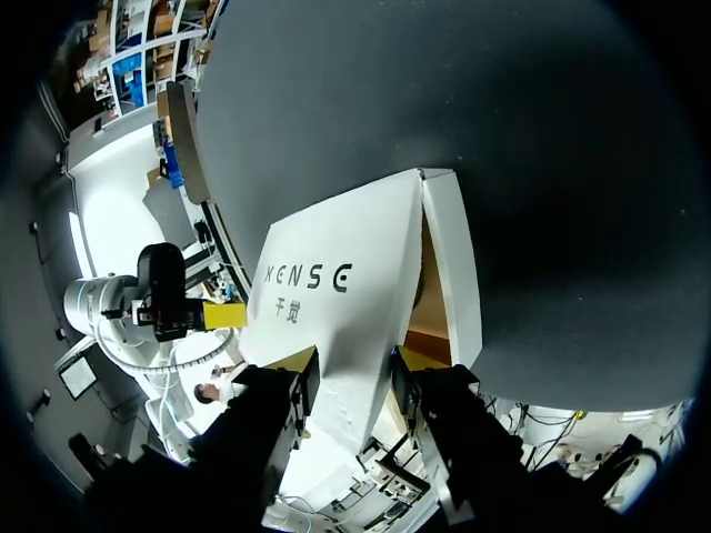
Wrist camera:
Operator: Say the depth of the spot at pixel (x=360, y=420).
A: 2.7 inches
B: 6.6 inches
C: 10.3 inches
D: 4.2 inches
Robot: D
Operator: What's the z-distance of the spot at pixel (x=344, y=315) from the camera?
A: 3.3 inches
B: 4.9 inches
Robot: B
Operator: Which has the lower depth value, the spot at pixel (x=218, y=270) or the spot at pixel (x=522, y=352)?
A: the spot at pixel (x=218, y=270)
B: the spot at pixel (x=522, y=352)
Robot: B
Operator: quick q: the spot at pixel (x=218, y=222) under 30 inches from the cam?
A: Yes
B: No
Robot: B
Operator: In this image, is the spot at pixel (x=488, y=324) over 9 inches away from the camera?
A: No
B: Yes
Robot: A
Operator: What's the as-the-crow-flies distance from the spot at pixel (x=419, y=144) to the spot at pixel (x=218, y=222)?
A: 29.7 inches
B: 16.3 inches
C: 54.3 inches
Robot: C
